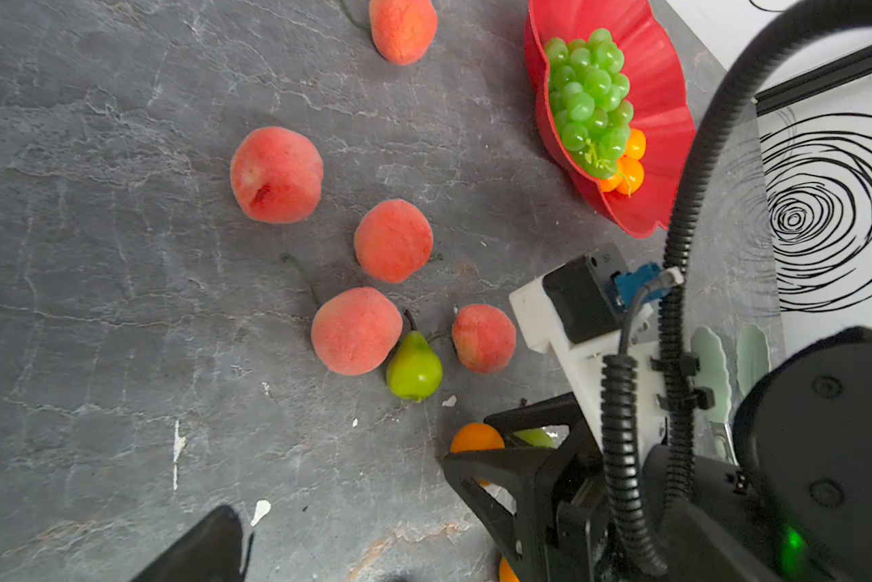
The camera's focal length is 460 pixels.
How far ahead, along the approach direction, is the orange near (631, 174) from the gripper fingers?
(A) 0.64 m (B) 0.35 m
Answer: B
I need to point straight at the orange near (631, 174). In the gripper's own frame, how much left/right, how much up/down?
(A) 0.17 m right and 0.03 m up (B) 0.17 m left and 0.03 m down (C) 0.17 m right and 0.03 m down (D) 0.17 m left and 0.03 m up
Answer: C
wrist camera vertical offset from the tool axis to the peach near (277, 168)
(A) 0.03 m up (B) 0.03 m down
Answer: A
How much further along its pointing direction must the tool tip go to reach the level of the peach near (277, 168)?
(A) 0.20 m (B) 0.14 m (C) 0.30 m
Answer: B
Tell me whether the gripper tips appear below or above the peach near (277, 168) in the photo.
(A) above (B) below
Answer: B
